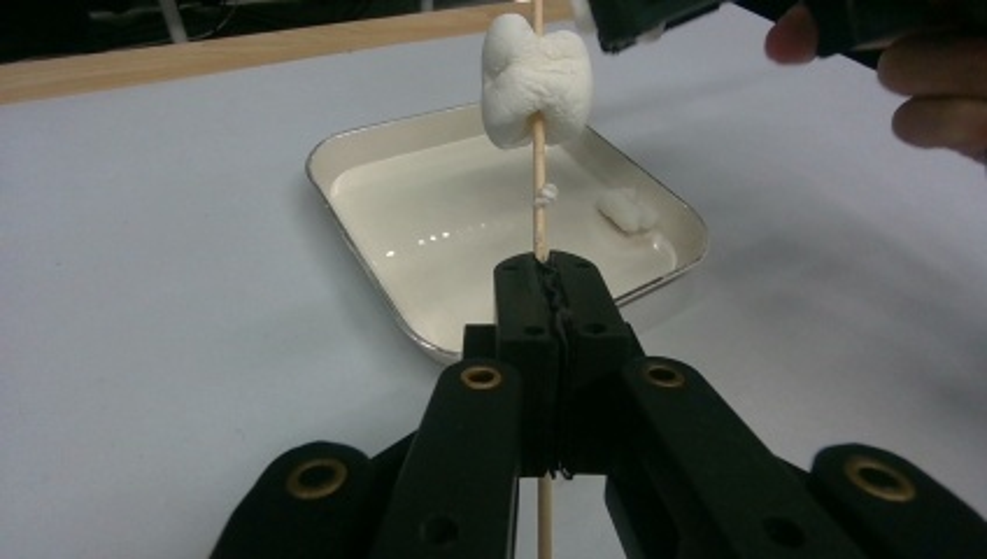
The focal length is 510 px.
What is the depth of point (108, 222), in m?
0.22
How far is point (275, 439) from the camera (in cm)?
16.6
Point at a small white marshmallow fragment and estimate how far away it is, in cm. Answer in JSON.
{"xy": [632, 215], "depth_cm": 25.1}
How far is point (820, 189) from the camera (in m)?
0.30
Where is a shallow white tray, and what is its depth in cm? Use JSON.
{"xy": [427, 192], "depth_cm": 25.7}
